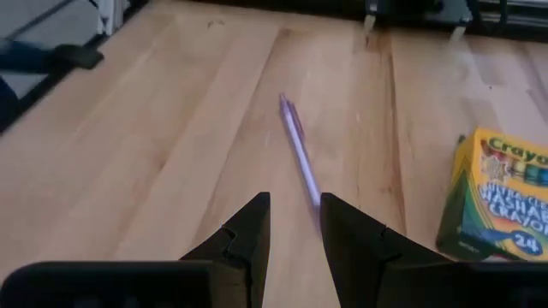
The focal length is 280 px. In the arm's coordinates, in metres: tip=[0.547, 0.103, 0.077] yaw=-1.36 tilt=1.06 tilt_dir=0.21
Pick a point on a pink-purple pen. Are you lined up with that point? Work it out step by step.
Pink-purple pen: pixel (297, 152)
Going straight down, the gripper lands at: (286, 271)
Gap right in the image: about 0.011 m
Gap up in the image: about 0.093 m
Image right, in the arm's axes = (cos(yaw), sin(yaw)) = (cos(-1.36), sin(-1.36)) = (0.209, -0.978)
Image up, in the arm's axes = (-sin(yaw), cos(yaw)) = (0.978, 0.209)
Move = gap right * image right + gap up * image up = 0.011 * (0.209, -0.978) + 0.093 * (0.978, 0.209) = (0.093, 0.009) m
New position = tip + move = (0.547, 0.103) + (0.093, 0.009) = (0.640, 0.112) m
Length of the move = sqrt(0.093^2 + 0.009^2) = 0.093 m
Lined up (within 0.02 m)? 0.093 >= 0.02, so no
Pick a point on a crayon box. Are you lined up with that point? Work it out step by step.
Crayon box: pixel (500, 196)
Going straight down, the gripper lands at: (286, 271)
Gap right in the image: about 0.139 m
Gap up in the image: about 0.041 m
Image right, in the arm's axes = (cos(yaw), sin(yaw)) = (cos(-1.36), sin(-1.36)) = (0.209, -0.978)
Image up, in the arm's axes = (-sin(yaw), cos(yaw)) = (0.978, 0.209)
Move = gap right * image right + gap up * image up = 0.139 * (0.209, -0.978) + 0.041 * (0.978, 0.209) = (0.069, -0.127) m
New position = tip + move = (0.547, 0.103) + (0.069, -0.127) = (0.616, -0.024) m
Length of the move = sqrt(0.069^2 + (-0.127)^2) = 0.145 m
Lined up (within 0.02 m)? 0.145 >= 0.02, so no
